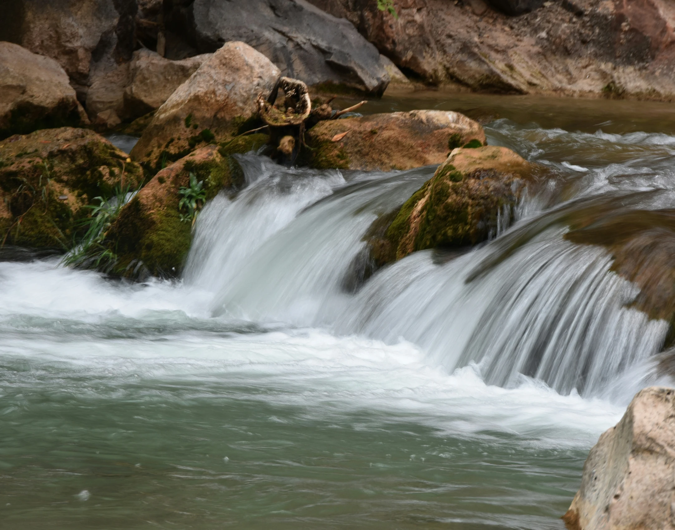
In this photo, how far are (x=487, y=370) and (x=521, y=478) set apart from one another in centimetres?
298

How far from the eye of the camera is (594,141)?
16781 mm

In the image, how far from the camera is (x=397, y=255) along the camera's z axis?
34.6 ft

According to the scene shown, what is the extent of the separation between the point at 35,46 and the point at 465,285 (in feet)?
39.6

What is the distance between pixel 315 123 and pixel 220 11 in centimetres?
779

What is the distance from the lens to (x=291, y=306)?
10797 millimetres

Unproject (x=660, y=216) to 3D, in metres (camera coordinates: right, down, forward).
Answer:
(1.79, -0.27, 8.75)

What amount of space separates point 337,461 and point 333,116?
385 inches

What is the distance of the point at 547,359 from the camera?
7.65 m

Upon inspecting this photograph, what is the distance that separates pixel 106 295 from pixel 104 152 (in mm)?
2668

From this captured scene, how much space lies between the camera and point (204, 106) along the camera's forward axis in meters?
14.7

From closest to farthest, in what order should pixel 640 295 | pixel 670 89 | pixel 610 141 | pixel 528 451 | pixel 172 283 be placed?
1. pixel 528 451
2. pixel 640 295
3. pixel 172 283
4. pixel 610 141
5. pixel 670 89

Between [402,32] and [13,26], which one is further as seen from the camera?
[402,32]

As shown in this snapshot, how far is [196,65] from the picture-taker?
1803cm

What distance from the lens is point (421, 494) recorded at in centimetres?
455

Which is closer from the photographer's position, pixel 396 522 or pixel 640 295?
pixel 396 522

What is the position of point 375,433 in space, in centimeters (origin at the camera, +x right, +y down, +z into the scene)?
(14, 63, 591)

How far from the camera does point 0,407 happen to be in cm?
615

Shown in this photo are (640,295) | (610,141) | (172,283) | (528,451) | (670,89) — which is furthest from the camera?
(670,89)

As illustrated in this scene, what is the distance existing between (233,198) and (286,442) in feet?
24.6

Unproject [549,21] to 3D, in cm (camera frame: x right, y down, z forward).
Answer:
(381, -438, 2841)

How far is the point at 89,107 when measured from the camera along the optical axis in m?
20.0

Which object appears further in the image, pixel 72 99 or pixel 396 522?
pixel 72 99
